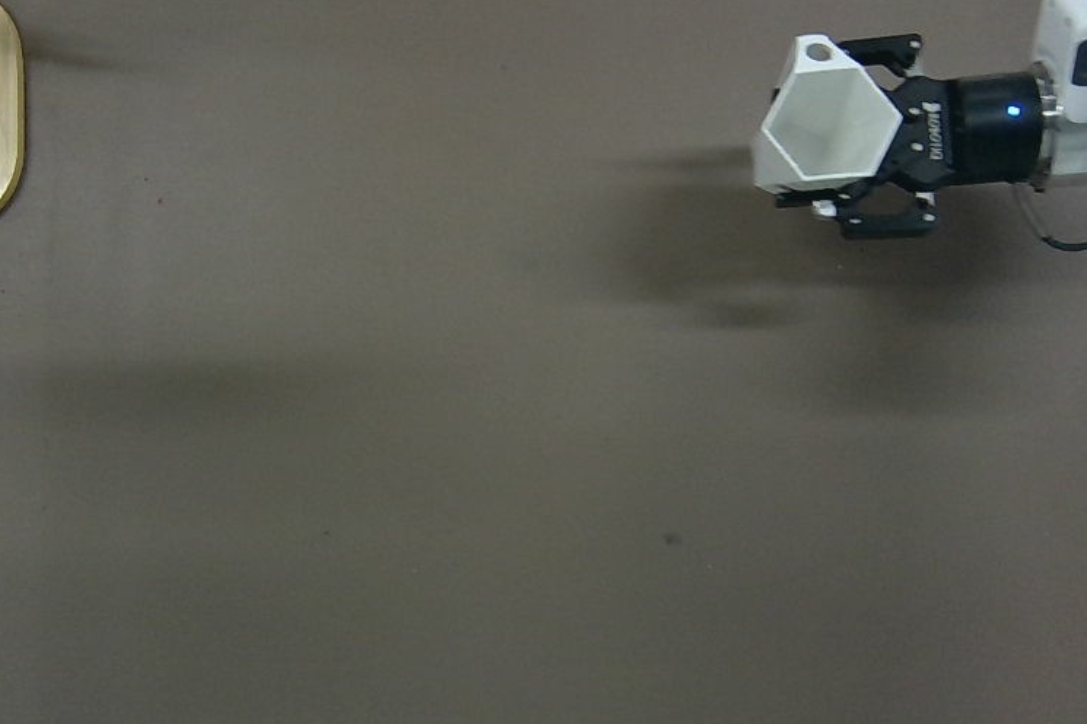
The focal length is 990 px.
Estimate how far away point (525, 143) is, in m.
0.867
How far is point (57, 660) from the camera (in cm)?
81.7
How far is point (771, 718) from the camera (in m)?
0.824
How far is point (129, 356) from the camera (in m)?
0.847
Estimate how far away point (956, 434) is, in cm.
84.4
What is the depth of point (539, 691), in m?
0.827
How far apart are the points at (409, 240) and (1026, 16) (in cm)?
58.0
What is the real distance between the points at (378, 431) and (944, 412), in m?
0.482
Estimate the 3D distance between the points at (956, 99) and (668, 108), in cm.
25.7
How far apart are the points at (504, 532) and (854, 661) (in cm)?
31.3
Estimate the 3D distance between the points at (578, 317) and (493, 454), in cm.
13.7
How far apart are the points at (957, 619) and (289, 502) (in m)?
0.572
